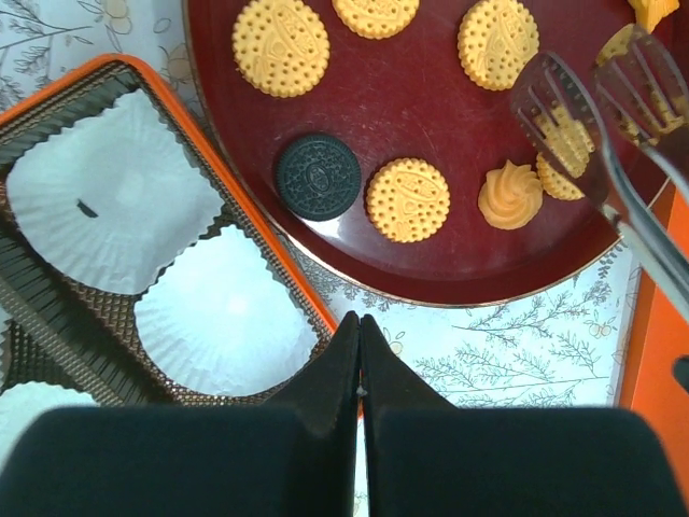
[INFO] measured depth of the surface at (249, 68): 9.2 inches
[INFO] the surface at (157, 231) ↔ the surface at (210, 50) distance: 3.7 inches
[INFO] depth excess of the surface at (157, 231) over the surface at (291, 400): 6.6 inches
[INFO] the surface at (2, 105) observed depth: 9.0 inches
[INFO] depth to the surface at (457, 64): 10.3 inches
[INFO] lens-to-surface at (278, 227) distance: 9.4 inches
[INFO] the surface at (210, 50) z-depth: 9.0 inches
